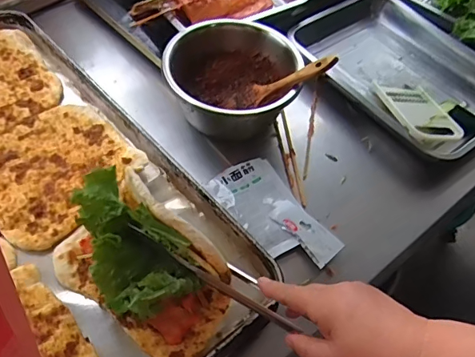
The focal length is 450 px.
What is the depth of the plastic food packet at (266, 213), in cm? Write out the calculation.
Edge pixels: (227, 168), (325, 266)
Actual span ≈ 18.5 cm
Span in pixels = sqrt((325 - 227)^2 + (266 - 168)^2) = 139 px
Distance from the camera = focal length * actual span / span in pixels = 450 * 18.5 / 139 = 59.9 cm
